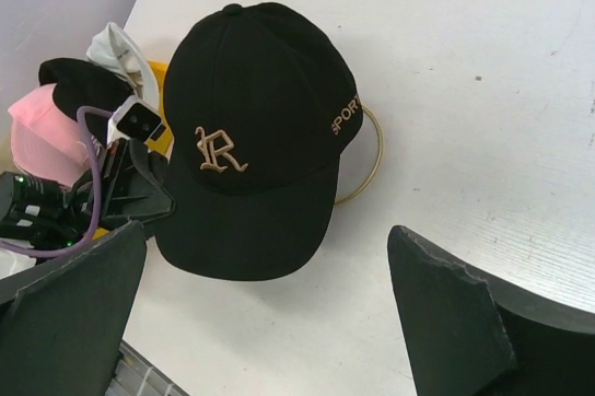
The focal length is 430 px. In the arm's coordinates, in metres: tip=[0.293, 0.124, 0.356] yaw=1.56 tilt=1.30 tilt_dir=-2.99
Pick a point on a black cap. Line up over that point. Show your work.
Black cap: pixel (263, 106)
Going straight down, the gripper lands at: (449, 311)
Offset right in the image ≈ -0.083 m
Offset up in the image ≈ 0.142 m
Image right, in the arm's axes = (cos(yaw), sin(yaw)) = (cos(1.56), sin(1.56)) = (0.011, 1.000)
Image up, in the arm's axes = (-sin(yaw), cos(yaw)) = (-1.000, 0.011)
Move = offset right * image right + offset up * image up = -0.083 * (0.011, 1.000) + 0.142 * (-1.000, 0.011) = (-0.143, -0.081) m
New position = tip + move = (0.293, 0.124) + (-0.143, -0.081) = (0.150, 0.043) m
Length of the move = sqrt((-0.143)^2 + (-0.081)^2) = 0.164 m
Lined up already (within 0.02 m)? 0.164 >= 0.02, so no
